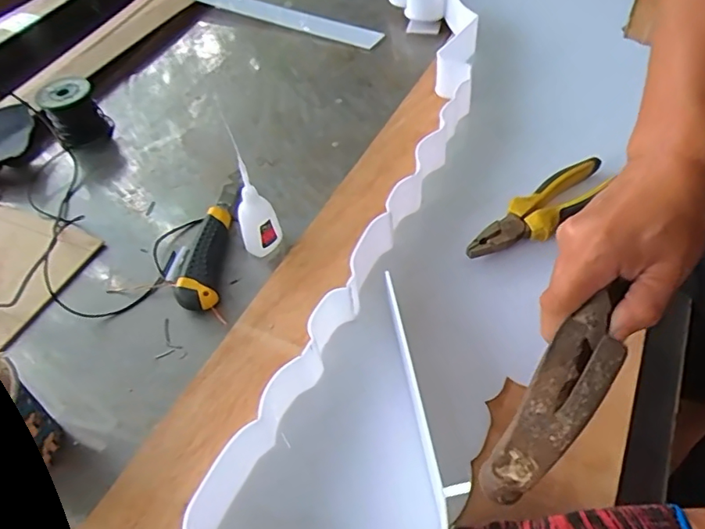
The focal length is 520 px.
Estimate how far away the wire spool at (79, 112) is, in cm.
70.4
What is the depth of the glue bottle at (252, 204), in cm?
52.2
